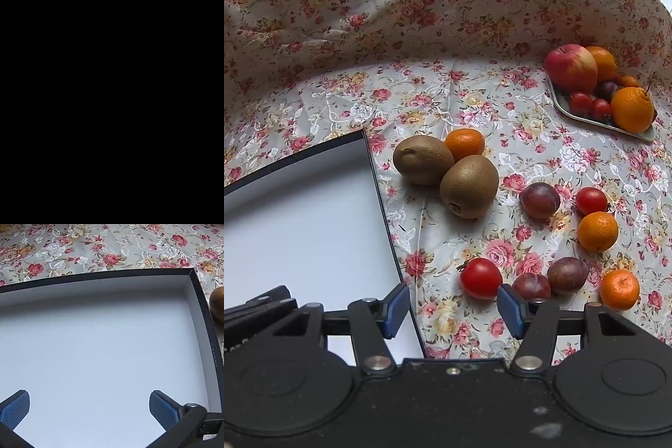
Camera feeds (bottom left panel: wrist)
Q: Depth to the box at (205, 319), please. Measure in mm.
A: That's 214 mm.
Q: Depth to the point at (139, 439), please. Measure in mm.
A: That's 198 mm.
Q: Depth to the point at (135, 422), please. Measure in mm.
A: That's 204 mm.
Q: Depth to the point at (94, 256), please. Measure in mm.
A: That's 284 mm.
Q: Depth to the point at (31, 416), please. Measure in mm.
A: That's 202 mm.
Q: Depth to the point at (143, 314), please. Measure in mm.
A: That's 246 mm.
